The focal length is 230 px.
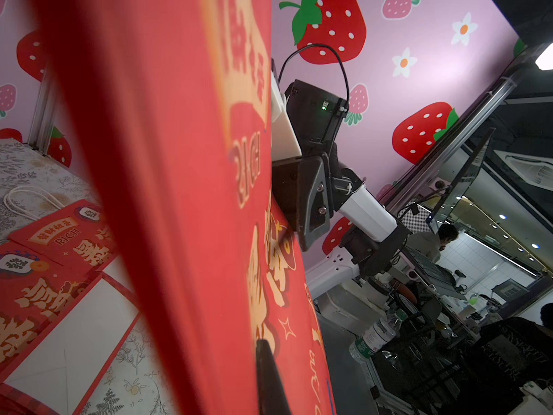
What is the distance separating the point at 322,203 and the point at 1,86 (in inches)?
30.91

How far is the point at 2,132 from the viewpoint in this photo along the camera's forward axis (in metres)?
0.55

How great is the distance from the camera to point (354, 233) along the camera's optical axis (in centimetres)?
51.7

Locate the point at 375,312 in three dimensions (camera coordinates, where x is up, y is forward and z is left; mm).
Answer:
(-350, 839, -349)

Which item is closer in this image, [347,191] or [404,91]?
[347,191]

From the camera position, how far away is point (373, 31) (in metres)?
0.58

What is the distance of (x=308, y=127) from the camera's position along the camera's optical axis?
0.894ft

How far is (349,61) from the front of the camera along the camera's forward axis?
0.60 metres

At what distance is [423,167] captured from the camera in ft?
2.23

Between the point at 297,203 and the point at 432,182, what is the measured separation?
64.2 cm

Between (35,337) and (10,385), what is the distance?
0.241 ft

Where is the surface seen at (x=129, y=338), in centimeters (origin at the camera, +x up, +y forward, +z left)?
(-22.3, 39.6, 26.9)

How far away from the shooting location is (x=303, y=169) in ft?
0.69

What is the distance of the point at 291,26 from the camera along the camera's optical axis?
1.902 ft

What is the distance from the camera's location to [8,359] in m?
0.28

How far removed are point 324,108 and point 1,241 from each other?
586mm

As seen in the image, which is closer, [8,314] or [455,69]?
[8,314]

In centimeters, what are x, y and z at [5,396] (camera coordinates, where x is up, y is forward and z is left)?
(-21.1, 24.6, 32.5)

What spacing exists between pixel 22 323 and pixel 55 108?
58.5cm

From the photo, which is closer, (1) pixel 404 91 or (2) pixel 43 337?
(2) pixel 43 337

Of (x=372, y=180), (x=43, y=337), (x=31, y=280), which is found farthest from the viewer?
(x=372, y=180)

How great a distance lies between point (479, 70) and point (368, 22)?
0.30 metres

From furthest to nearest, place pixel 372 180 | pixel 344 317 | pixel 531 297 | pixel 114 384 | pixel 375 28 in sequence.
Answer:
pixel 531 297
pixel 344 317
pixel 372 180
pixel 375 28
pixel 114 384
